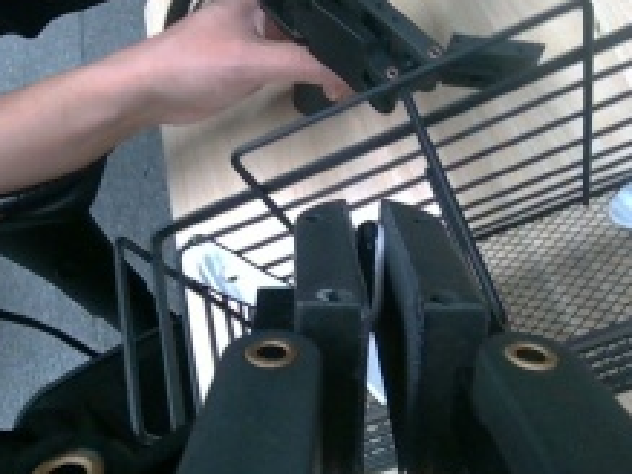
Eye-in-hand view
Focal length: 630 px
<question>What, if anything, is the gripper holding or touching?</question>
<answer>The gripper has a thin object with a pale, smooth surface and a dark tip between its jaws.</answer>
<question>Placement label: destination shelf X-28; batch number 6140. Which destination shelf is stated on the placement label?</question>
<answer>The stated destination is shelf X-28.</answer>
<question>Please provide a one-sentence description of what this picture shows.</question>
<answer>The picture shows a black gripper above a black wire basket on a light wooden table, while a person's hand holds another black device nearby.</answer>
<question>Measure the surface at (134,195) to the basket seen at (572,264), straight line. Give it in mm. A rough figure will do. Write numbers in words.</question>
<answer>One thousand eighty millimetres.</answer>
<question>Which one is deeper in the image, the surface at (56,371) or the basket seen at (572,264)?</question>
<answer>The surface at (56,371).</answer>
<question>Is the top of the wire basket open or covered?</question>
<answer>The top of the wire basket is open.</answer>
